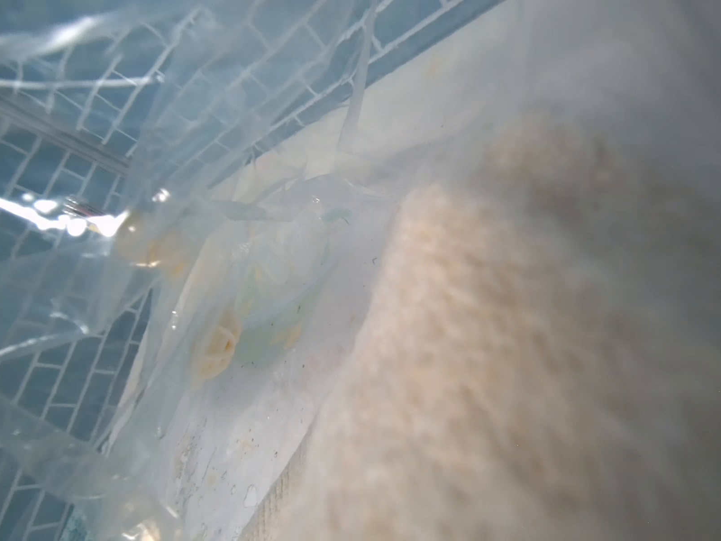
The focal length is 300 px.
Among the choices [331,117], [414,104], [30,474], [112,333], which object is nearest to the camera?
[414,104]

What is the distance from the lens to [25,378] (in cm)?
60.3

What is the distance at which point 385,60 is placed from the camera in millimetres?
408

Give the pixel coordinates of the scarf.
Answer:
(507,351)

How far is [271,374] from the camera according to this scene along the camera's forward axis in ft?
1.07

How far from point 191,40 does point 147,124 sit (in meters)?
0.24

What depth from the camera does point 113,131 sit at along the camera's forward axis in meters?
0.70

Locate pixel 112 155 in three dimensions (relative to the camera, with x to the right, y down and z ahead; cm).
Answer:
(-53.3, -23.1, 70.6)

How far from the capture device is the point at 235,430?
0.33 meters

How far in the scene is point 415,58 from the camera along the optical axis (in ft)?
1.22

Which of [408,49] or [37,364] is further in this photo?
[37,364]

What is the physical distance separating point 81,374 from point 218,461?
52.6 cm

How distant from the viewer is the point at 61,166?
0.65 meters

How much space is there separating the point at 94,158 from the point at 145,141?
12.2cm

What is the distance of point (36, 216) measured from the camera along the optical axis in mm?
623

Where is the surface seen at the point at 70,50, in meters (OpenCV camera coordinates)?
(-0.478, -0.339, 0.552)

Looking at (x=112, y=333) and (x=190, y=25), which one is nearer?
(x=190, y=25)

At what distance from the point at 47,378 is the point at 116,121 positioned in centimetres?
49.0
